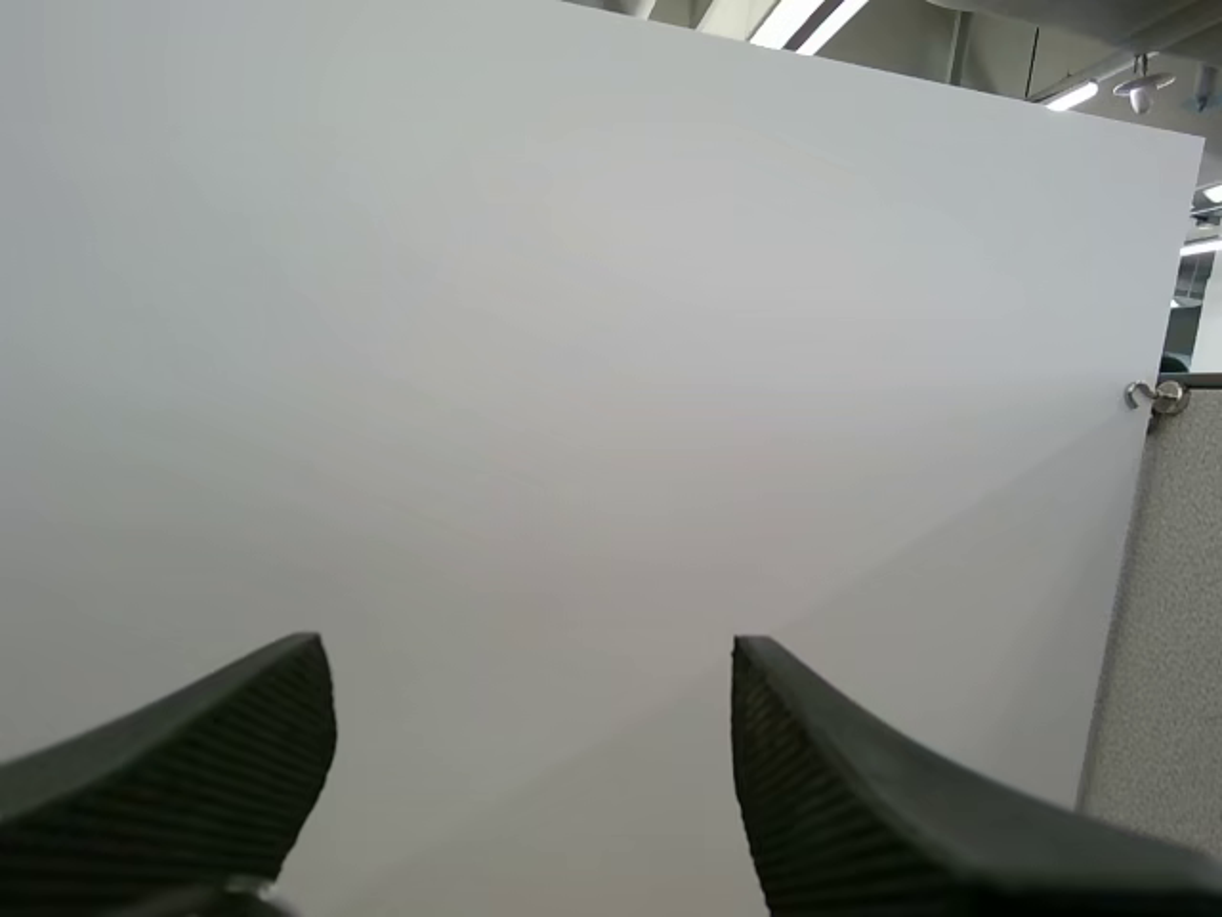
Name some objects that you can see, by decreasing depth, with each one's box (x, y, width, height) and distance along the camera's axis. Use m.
1. fluorescent ceiling light: [1046, 80, 54, 31]; 2.825 m
2. white ceiling lamp: [1113, 55, 63, 60]; 2.626 m
3. metal clamp: [1125, 380, 65, 35]; 0.451 m
4. gray fabric partition: [1081, 376, 141, 480]; 0.443 m
5. white panel: [0, 0, 1199, 917]; 0.383 m

